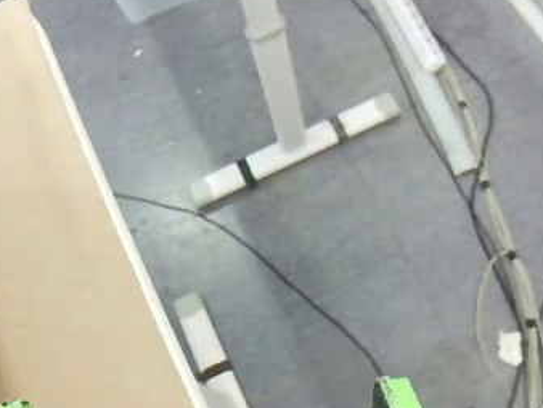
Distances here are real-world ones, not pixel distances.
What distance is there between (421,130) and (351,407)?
617mm

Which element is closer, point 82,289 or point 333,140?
point 82,289

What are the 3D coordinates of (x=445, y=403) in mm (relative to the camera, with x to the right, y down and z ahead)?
(346, 379, 1063)

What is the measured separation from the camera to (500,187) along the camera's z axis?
1209mm

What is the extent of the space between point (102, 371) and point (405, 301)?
3.082 ft

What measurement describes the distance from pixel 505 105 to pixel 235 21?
2.298ft

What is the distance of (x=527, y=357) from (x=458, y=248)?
0.27 m

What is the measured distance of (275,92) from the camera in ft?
3.48

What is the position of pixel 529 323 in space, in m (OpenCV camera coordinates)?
(0.526, 0.227, 1.093)

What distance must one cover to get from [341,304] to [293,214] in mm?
220

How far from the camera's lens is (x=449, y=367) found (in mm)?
1090

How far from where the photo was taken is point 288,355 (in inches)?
45.03

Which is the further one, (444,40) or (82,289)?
(444,40)

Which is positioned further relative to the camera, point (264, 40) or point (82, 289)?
point (264, 40)

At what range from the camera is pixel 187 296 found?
1.22 meters

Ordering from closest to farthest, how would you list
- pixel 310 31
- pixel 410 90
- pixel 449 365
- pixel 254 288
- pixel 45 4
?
pixel 449 365, pixel 254 288, pixel 410 90, pixel 310 31, pixel 45 4

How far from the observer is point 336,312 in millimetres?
1162

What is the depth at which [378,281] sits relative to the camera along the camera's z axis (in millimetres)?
1173

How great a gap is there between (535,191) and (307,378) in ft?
2.08

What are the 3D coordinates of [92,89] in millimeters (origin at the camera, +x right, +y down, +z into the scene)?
(-461, -309, 1472)

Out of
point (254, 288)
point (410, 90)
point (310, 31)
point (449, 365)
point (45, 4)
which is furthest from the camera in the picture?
point (45, 4)

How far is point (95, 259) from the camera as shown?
0.31 meters

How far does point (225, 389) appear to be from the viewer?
1.12 metres
